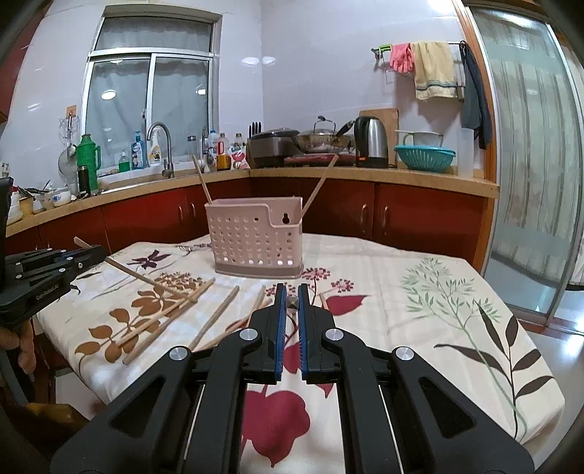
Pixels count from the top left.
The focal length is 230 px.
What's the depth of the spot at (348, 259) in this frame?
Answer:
~495 millimetres
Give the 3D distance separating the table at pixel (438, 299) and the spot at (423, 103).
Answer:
~1112 millimetres
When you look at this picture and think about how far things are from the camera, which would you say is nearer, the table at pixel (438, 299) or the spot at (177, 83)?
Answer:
The table at pixel (438, 299)
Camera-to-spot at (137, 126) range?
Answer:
~1230 millimetres
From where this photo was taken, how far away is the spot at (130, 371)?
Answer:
~188 millimetres
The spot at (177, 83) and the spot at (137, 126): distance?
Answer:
~502 millimetres
